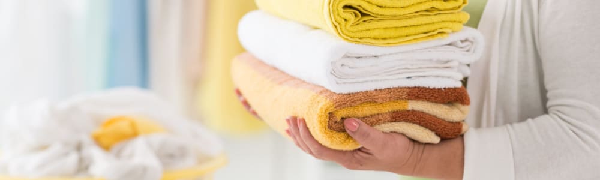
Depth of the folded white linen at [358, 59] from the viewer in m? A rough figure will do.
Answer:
1.3 m
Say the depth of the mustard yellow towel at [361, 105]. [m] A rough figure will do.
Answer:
1.3 m
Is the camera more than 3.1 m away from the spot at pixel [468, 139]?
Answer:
no
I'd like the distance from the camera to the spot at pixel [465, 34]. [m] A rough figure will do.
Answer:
1.3 m
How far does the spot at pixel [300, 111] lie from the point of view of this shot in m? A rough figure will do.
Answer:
1.3 m
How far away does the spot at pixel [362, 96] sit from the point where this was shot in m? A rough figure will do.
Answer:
1.3 m
